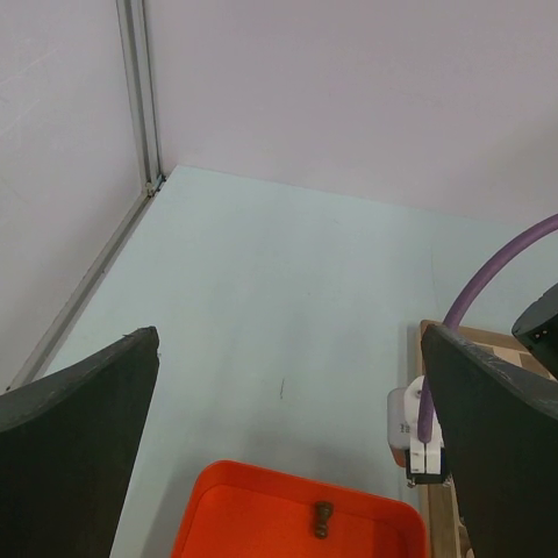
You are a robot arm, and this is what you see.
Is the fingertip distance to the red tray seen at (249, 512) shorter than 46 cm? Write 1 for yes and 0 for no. 1
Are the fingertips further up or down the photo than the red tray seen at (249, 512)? up
